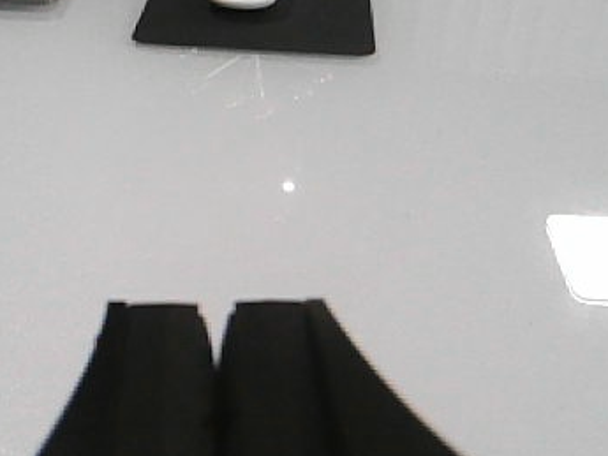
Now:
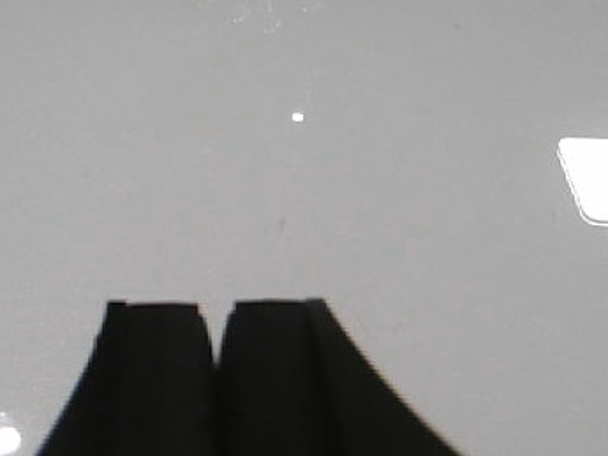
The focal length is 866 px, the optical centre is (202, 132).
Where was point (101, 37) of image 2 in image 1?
[101, 135]
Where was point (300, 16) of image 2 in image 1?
[291, 118]
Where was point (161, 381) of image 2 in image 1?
on the gripper
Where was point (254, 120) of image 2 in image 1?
[247, 222]
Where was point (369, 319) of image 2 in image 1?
hidden
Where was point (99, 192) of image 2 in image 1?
[96, 292]
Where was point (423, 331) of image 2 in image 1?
hidden
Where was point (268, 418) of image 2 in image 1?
on the gripper
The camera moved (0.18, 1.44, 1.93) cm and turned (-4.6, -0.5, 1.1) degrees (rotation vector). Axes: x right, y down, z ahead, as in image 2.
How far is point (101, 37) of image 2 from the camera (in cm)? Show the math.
Match in image 1: (101, 135)
Lens distortion: small
With the camera's turn undone = (101, 135) rotated by (4.6, 0.5, -1.1) degrees = (108, 67)
Disparity in y = 67 - 37 = 30 px
Pixels from centre = 67 - 132 = -65 px
Depth = (focal length * move down - pixels from centre * move ahead) / disparity = (866 * 1.44 - (-65) * 1.93) / 30 = (1247.04 - (-125.45)) / 30 = 1372.49 / 30 = 45.7 cm
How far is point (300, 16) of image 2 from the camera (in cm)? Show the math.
Match in image 1: (291, 118)
Lens distortion: small
With the camera's turn undone = (291, 118) rotated by (4.6, 0.5, -1.1) degrees = (298, 46)
Disparity in y = 46 - 16 = 30 px
Pixels from centre = 46 - 132 = -86 px
Depth = (focal length * move down - pixels from centre * move ahead) / disparity = (866 * 1.44 - (-86) * 1.93) / 30 = (1247.04 - (-165.98)) / 30 = 1413.02 / 30 = 47.1 cm
